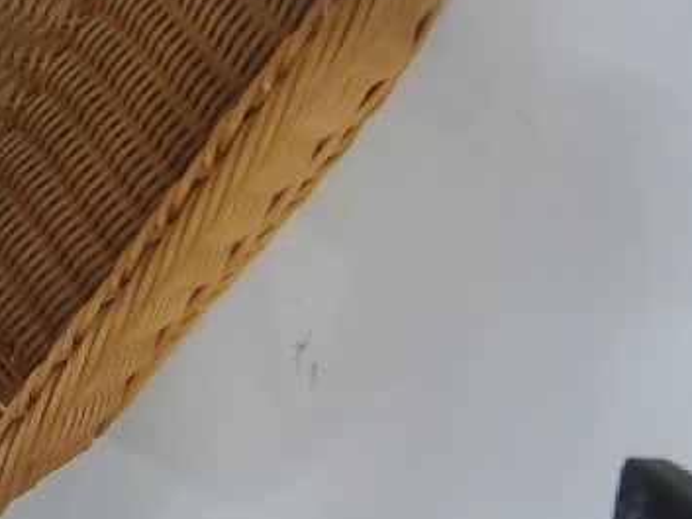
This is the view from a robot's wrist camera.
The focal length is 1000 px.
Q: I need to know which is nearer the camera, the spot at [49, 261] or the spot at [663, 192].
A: The spot at [663, 192].
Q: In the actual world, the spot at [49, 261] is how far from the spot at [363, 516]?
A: 15.7 centimetres.
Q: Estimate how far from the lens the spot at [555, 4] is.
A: 28.5 centimetres.
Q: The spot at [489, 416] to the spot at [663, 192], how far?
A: 7.7 centimetres.
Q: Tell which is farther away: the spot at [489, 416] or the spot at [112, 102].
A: The spot at [112, 102].
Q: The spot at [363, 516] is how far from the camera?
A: 30.6 centimetres.
